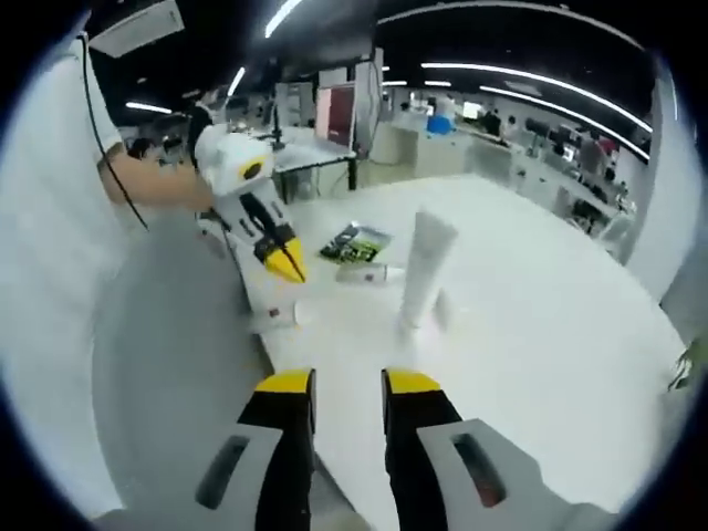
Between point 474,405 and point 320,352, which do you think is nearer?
point 474,405

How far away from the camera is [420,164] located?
282.7cm

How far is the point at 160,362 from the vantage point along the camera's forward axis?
0.898ft

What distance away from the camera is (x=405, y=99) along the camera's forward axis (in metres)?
4.090

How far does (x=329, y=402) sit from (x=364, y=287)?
0.216 meters

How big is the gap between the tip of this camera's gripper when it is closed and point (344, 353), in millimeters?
198

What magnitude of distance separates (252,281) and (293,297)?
10.1cm

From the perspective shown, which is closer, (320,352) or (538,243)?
(320,352)

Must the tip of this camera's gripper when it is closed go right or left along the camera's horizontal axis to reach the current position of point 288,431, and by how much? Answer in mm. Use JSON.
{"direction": "left", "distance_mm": 31}

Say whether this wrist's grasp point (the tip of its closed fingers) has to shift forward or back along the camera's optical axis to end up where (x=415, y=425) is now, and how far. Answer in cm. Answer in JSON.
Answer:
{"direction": "back", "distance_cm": 6.4}

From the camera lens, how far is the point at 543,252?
50.8 cm

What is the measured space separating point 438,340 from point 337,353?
0.497 feet

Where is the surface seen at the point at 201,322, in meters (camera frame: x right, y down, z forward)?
(-0.262, 0.097, 0.349)

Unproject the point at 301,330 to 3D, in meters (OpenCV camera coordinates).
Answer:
(-0.074, 0.096, 0.346)

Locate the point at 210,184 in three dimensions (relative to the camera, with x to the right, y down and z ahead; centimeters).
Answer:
(-14.7, -8.8, 20.5)

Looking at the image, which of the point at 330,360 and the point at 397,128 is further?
the point at 397,128

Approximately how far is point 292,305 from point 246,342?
0.332ft

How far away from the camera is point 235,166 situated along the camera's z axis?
0.198 m

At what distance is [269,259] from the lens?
246mm

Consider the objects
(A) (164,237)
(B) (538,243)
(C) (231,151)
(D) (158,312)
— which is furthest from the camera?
(A) (164,237)

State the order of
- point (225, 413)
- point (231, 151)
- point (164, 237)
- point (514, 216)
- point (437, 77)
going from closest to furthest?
point (231, 151), point (225, 413), point (164, 237), point (514, 216), point (437, 77)

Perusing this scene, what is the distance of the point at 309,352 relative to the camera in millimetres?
316

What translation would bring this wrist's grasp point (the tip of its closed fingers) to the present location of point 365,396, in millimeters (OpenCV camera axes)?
(9, 107, 135)

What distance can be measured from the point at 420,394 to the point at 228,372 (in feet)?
0.993

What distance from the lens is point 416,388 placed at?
8.5cm

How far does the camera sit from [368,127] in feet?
2.441

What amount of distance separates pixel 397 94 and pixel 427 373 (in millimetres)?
5565
